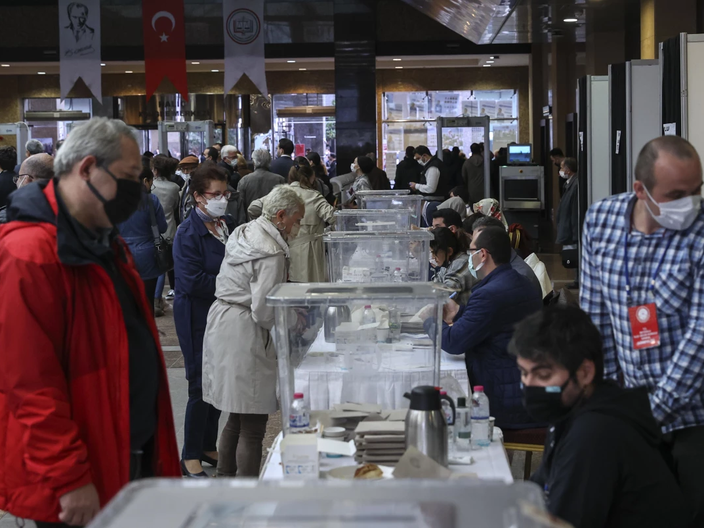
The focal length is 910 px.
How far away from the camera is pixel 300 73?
70.9 ft

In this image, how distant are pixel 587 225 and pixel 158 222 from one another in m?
5.20

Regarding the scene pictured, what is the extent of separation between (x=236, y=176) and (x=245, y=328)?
6.63 meters

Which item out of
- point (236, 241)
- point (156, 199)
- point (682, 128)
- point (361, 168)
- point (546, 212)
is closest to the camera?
point (236, 241)

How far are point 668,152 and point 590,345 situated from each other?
774mm

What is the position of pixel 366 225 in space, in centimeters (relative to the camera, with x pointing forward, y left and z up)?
(766, -12, 32)

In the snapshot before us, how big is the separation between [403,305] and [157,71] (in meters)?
10.8

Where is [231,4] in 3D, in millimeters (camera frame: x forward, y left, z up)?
(13425, 1791, 3855)

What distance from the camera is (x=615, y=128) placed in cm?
815

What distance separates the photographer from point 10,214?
2.28 metres

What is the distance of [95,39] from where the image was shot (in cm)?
1358

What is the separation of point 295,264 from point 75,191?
225 inches

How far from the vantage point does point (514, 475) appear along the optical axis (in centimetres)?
487

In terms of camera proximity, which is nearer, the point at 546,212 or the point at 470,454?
the point at 470,454

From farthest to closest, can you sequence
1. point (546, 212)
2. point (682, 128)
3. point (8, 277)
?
point (546, 212) → point (682, 128) → point (8, 277)

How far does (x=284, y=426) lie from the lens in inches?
127

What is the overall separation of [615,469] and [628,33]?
11.9m

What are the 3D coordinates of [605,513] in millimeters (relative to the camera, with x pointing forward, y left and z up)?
(2248, -630, -619)

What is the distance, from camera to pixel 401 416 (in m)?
3.09

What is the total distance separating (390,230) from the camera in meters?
6.54

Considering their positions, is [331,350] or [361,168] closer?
[331,350]

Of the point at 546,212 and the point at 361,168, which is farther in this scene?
the point at 546,212

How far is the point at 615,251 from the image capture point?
2.94 meters
